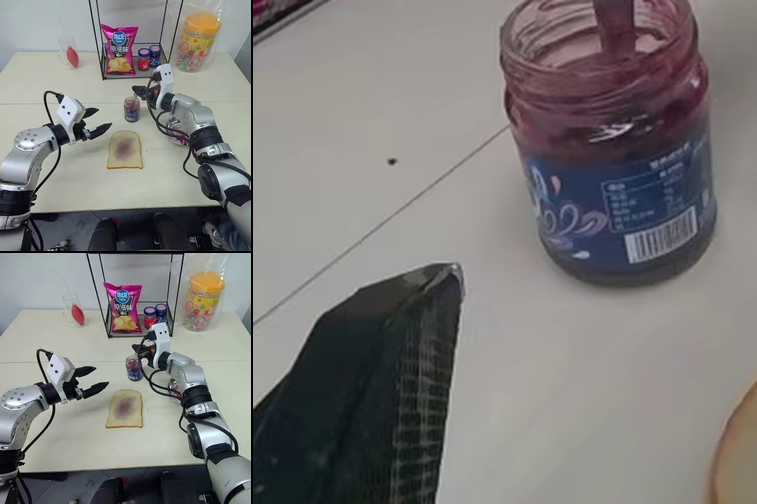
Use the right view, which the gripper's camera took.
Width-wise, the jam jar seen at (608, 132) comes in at 5 cm.
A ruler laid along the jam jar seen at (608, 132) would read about 7 cm.
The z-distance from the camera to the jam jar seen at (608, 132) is 20 cm.
